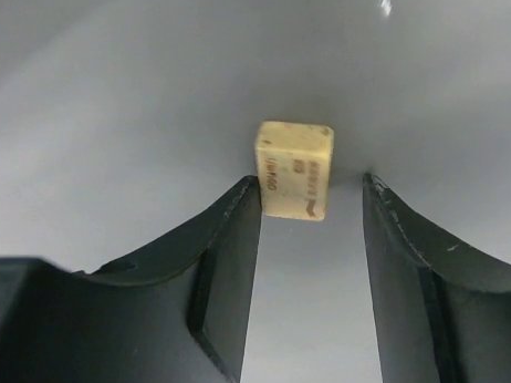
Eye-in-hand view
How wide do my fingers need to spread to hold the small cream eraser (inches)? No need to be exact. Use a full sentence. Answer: The small cream eraser has a width of 1 inch.
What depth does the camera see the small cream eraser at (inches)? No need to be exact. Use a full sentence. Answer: From where the picture was taken, the small cream eraser is about 5 inches away.
